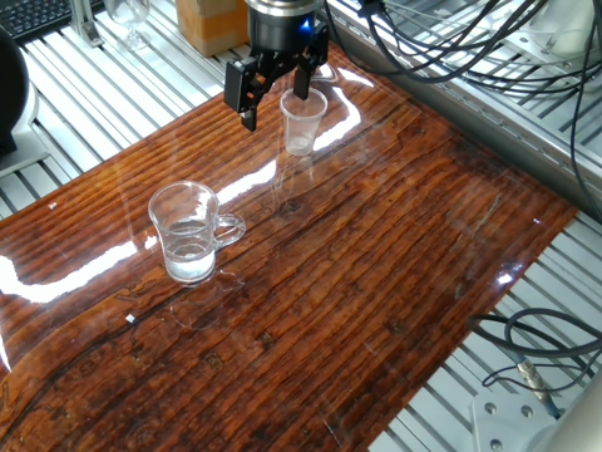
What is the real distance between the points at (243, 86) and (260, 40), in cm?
5.2
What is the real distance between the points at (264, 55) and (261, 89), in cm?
4.1
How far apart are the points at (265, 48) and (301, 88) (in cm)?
12.6
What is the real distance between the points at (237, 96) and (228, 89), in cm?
1.7
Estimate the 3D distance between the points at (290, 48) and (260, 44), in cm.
3.3
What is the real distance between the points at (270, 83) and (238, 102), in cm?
4.4
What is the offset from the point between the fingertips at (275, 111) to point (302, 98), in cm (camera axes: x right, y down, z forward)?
3.6, -1.9, 1.4
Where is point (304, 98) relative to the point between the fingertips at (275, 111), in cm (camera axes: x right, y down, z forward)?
3.8, -1.9, 1.2
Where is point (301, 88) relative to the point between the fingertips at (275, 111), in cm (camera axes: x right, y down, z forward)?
3.4, -3.0, 0.5
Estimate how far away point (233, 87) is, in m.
0.657
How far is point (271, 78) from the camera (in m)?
0.669
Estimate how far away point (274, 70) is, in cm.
66.2
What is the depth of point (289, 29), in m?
0.612
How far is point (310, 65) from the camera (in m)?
0.708
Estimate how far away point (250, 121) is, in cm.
71.0
